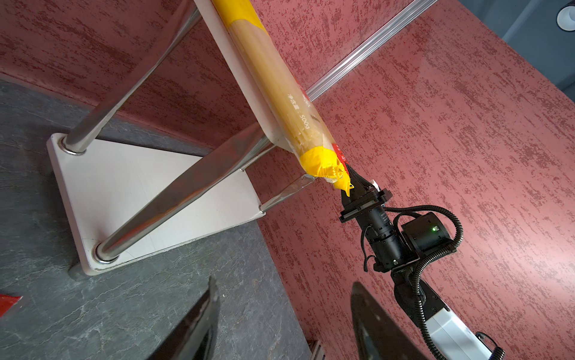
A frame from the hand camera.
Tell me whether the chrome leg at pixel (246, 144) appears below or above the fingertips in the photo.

The chrome leg at pixel (246, 144) appears above the fingertips in the photo.

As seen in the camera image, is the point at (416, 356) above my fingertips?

No.

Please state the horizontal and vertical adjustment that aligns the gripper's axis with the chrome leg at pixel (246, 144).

Aligning the claw with the chrome leg at pixel (246, 144) in the gripper's own frame takes 3.5 centimetres to the left and 2.8 centimetres up.

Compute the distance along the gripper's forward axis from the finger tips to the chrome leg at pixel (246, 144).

About 12.7 centimetres, forward only.

